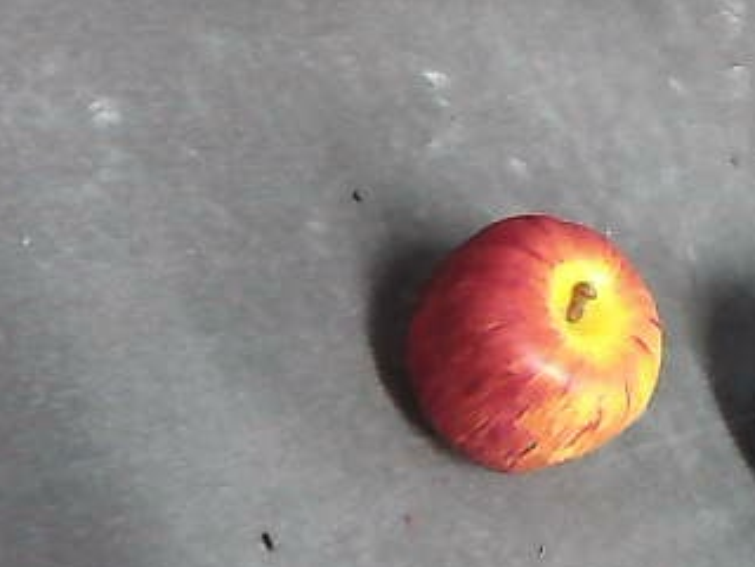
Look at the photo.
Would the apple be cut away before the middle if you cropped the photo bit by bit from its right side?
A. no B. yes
B
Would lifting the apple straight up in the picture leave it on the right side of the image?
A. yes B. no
A
